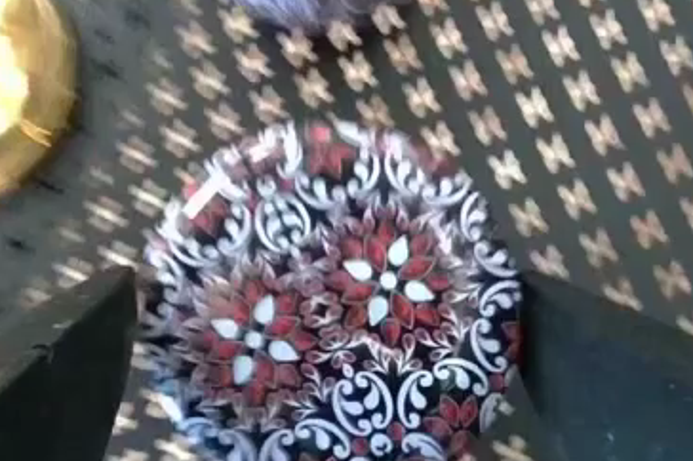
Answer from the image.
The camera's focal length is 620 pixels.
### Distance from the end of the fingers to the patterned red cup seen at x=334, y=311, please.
1.3cm

